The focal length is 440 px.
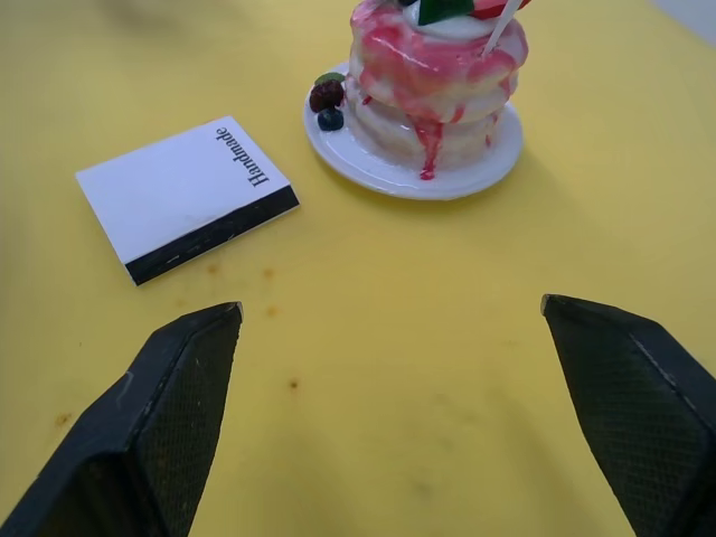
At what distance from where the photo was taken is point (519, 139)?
9.61 inches

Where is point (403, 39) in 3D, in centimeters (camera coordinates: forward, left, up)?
(19.0, -1.9, 9.9)

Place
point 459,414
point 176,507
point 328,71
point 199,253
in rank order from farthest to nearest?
point 328,71 → point 199,253 → point 459,414 → point 176,507

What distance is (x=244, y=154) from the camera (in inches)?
8.80

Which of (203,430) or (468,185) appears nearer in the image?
(203,430)

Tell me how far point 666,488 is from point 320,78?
244 millimetres

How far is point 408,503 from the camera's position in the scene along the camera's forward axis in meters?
0.143

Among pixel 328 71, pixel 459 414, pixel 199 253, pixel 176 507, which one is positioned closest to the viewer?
pixel 176 507

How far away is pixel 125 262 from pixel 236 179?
0.064 meters

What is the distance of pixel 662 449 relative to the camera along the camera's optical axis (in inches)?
2.53

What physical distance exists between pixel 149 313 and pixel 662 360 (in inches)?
7.09

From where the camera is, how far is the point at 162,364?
69 mm

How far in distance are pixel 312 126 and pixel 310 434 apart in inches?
6.40

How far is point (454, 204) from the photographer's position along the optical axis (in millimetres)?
237

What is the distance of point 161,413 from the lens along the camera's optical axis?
0.205 feet

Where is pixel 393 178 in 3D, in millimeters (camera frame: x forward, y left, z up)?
(223, -17, 45)

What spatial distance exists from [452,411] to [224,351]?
0.323ft

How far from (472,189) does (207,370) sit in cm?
17.5

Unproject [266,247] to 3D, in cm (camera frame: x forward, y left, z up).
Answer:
(20.9, 4.4, 0.9)

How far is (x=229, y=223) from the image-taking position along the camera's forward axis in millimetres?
204

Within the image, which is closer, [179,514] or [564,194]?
[179,514]

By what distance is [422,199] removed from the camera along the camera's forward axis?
237 millimetres

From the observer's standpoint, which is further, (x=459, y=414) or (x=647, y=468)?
(x=459, y=414)
